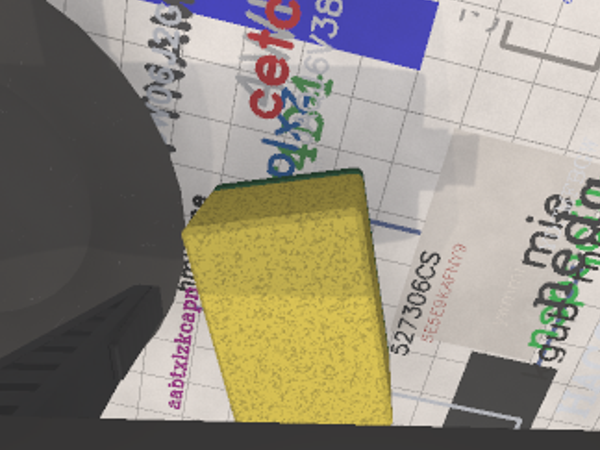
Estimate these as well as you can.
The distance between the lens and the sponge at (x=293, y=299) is 175mm.
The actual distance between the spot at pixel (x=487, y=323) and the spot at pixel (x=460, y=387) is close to 36mm.
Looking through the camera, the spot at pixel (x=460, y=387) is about 235mm away.
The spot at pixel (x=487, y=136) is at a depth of 182mm.
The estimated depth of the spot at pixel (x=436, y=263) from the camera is 208mm.
